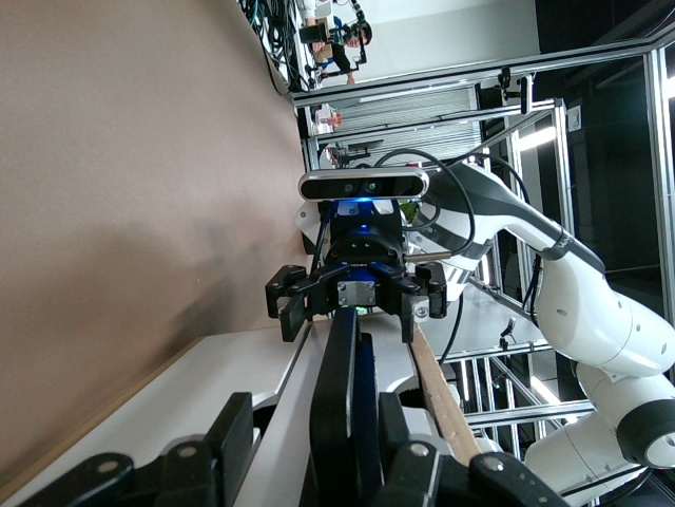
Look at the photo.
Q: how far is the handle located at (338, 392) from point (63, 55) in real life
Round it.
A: ~28 centimetres
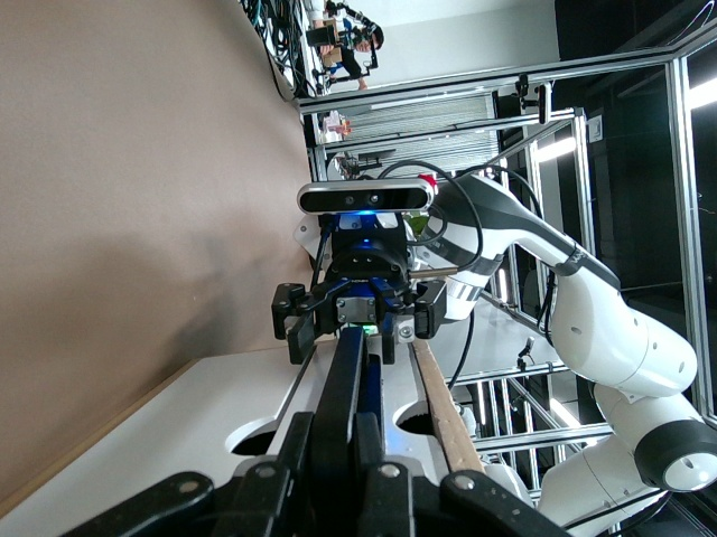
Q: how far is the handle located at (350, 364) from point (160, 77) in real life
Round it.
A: ~37 centimetres
